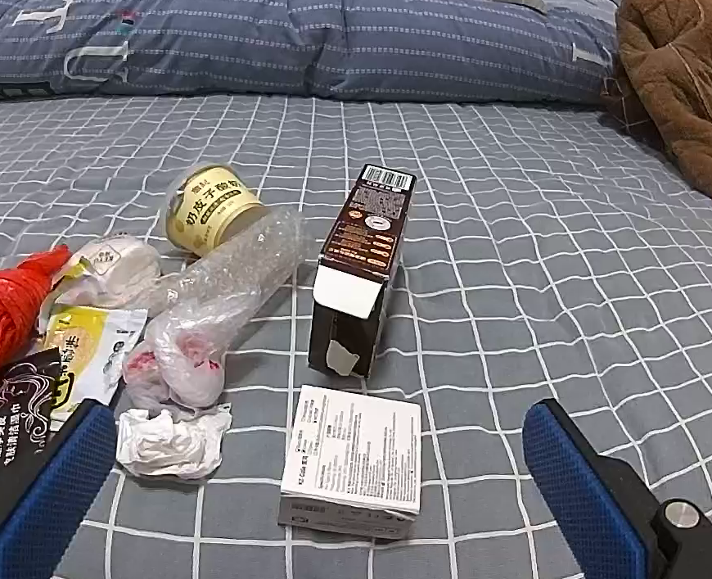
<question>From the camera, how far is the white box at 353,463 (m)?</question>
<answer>Depth: 0.246 m.</answer>
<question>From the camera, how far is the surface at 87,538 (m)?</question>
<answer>Depth: 0.224 m.</answer>
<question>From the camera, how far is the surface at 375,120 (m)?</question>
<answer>Depth: 0.803 m.</answer>
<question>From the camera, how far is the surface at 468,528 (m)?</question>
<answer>Depth: 0.264 m.</answer>
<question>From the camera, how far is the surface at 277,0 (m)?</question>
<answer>Depth: 0.772 m.</answer>
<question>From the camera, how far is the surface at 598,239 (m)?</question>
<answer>Depth: 0.510 m.</answer>
